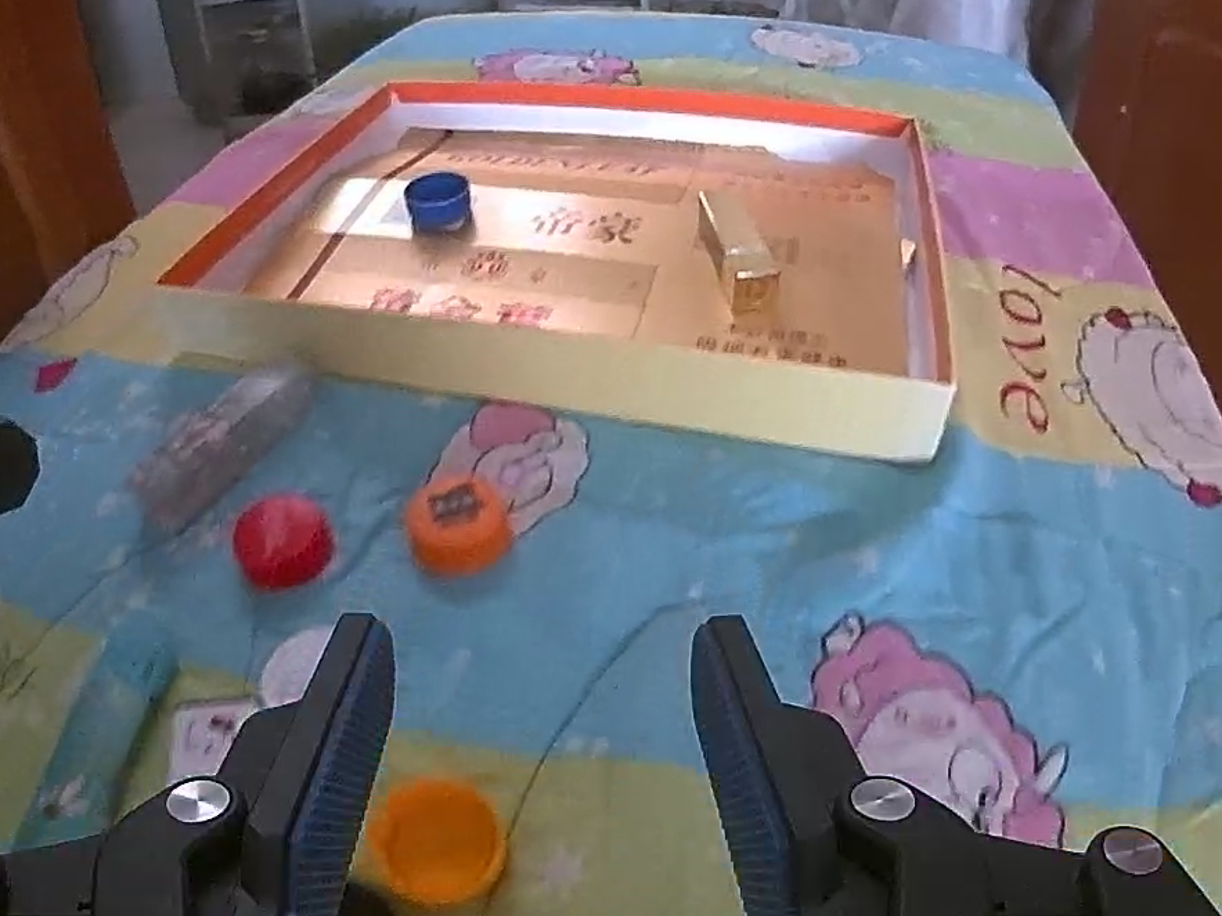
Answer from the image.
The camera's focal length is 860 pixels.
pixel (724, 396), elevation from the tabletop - 0.02 m.
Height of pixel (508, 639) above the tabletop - 0.00 m.
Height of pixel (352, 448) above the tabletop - 0.00 m.
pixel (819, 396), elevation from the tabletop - 0.02 m.
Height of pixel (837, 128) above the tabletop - 0.02 m.
